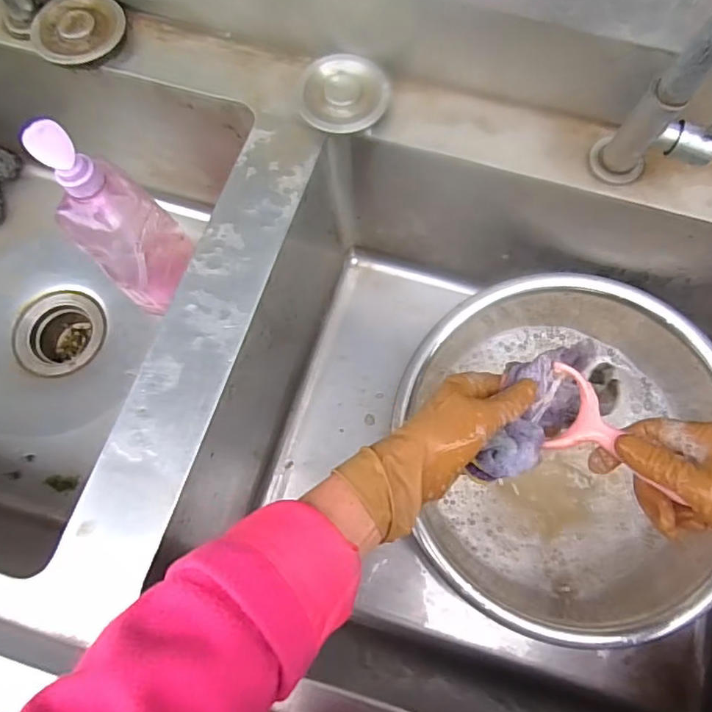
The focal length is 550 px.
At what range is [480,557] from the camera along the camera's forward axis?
573 millimetres

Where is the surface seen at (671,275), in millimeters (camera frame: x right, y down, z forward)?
(316, -81, 529)

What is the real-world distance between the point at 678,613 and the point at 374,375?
387 millimetres

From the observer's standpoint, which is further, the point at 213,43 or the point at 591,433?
the point at 213,43

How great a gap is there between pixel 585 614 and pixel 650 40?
1.693ft

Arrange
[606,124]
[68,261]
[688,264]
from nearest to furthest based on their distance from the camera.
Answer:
[606,124] → [688,264] → [68,261]

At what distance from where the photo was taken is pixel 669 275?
530 millimetres

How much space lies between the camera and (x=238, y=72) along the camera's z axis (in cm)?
51.1

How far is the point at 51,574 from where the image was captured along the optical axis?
0.392 metres

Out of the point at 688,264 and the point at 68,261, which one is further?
the point at 68,261

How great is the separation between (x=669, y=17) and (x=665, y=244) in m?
0.197

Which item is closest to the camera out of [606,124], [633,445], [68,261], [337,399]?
[633,445]

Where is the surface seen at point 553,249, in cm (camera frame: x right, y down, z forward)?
(20.9, -11.3, 56.6)

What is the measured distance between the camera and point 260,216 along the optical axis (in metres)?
0.468

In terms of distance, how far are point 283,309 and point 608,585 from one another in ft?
1.411

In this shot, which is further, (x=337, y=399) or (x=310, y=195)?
(x=337, y=399)

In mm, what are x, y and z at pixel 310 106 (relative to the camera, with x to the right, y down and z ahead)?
(-40, -221, 485)

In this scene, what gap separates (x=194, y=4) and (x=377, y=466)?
17.81 inches

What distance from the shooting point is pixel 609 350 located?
61.7cm

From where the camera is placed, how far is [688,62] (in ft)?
1.109

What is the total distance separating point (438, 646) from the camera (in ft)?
1.763

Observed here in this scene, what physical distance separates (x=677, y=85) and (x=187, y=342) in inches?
15.59

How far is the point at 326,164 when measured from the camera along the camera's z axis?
507 mm
